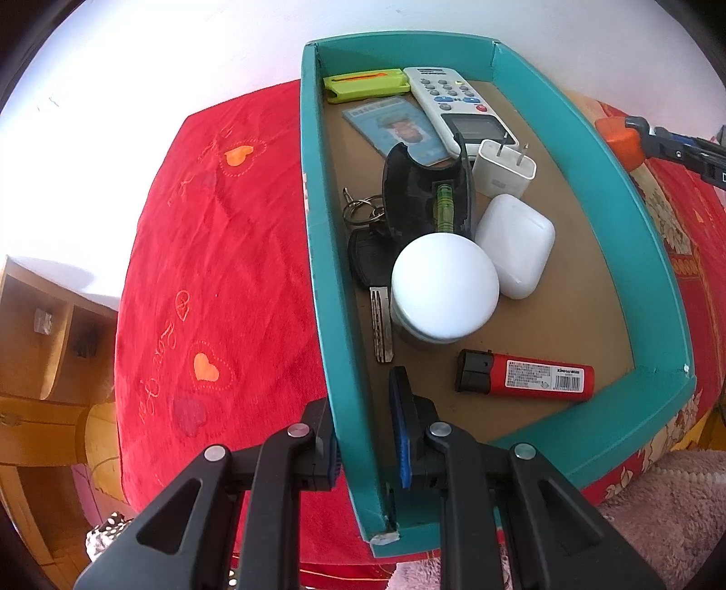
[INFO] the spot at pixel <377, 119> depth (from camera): 17.6 cm
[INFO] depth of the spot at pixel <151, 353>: 14.3 cm
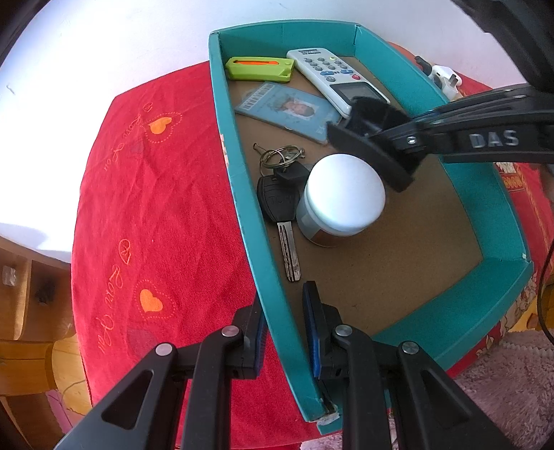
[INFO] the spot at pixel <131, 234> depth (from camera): 14.5 cm
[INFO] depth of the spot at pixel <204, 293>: 13.1 cm
